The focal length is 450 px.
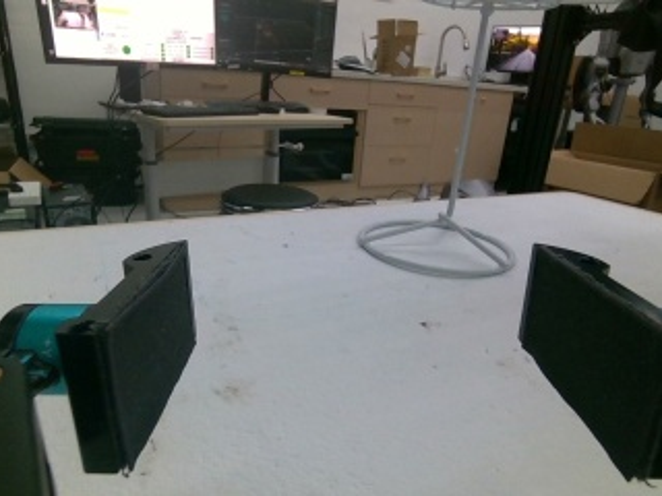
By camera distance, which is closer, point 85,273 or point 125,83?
point 85,273

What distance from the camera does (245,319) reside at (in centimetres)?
27.7

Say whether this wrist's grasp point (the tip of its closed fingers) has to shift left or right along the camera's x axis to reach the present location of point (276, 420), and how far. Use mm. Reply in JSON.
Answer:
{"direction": "left", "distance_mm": 30}

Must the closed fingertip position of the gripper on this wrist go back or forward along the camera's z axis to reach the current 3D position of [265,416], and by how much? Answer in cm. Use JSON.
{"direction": "forward", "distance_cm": 8.4}

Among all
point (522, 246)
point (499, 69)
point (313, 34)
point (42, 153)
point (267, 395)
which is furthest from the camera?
point (499, 69)

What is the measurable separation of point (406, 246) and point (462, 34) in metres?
3.36

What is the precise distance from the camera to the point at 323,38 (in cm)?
200.9

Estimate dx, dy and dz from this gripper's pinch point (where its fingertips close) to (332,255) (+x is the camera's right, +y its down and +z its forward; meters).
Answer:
(-0.005, -0.001, 0.277)

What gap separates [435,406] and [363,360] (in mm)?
46

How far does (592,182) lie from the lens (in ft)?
7.31

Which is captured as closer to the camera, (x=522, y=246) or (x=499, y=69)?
(x=522, y=246)

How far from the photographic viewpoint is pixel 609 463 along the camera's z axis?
0.630 feet

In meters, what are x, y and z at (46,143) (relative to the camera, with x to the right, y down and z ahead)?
(-1.548, -0.568, 2.373)

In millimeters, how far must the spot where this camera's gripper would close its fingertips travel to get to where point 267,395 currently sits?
122

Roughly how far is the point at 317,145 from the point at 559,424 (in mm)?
2408

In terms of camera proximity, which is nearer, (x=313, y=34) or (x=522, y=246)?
(x=522, y=246)

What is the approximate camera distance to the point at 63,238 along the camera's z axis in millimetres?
373

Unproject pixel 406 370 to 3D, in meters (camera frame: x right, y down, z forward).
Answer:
(0.040, 0.066, 0.242)

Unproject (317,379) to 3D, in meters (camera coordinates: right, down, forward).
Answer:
(-0.007, 0.066, 0.227)

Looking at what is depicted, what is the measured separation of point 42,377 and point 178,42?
186.1 cm

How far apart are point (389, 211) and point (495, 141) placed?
9.640 feet

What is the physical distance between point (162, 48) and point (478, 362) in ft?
5.72

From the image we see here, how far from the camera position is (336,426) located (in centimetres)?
19.7

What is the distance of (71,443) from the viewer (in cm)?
17.4

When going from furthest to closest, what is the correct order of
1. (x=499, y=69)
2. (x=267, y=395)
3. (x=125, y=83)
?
(x=499, y=69) → (x=125, y=83) → (x=267, y=395)

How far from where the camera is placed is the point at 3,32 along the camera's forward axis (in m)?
2.22

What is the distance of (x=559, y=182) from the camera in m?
2.32
